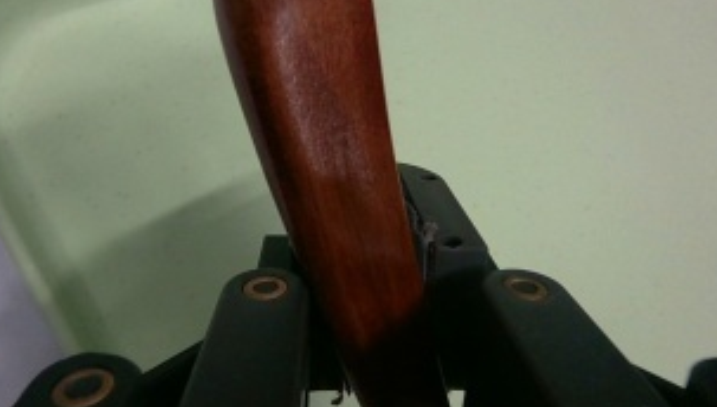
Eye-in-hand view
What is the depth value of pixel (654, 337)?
about 17.2 cm
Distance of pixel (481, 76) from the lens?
about 17.4 cm
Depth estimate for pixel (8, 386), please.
about 9.6 cm
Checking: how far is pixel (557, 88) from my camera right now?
about 18.9 cm
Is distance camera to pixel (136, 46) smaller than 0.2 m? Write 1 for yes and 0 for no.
1
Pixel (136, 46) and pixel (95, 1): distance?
about 1.5 cm
